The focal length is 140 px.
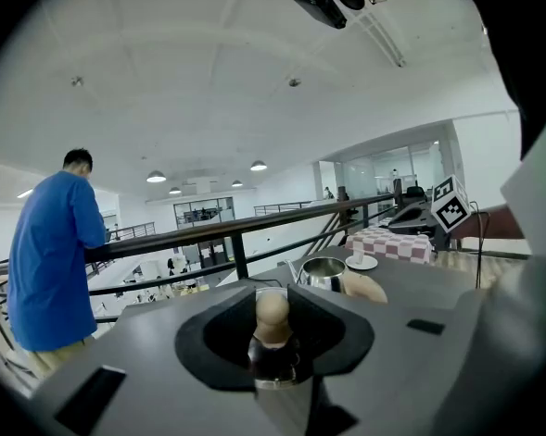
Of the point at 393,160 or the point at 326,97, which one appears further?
the point at 393,160

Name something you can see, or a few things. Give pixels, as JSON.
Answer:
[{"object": "kettle lid", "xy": [272, 313]}]

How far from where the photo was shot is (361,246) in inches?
39.03

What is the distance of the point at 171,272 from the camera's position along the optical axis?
570.0 cm

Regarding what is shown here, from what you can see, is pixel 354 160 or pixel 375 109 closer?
pixel 375 109

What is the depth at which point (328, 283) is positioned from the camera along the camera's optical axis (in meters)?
0.26

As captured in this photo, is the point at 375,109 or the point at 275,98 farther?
the point at 275,98

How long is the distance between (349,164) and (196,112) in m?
5.24

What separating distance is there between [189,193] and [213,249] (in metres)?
3.39

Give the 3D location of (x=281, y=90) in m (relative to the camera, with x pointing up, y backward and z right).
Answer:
(2.921, -2.512, 0.208)

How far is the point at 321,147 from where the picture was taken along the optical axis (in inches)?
136.31

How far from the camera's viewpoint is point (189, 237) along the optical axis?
1.960 feet

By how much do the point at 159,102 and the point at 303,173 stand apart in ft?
14.61

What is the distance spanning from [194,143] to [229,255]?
19.933ft

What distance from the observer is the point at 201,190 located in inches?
231.13

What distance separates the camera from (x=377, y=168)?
13.058ft

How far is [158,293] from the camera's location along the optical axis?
3797mm

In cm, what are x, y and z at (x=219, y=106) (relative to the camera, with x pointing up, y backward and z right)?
(267.2, -268.1, -127.7)
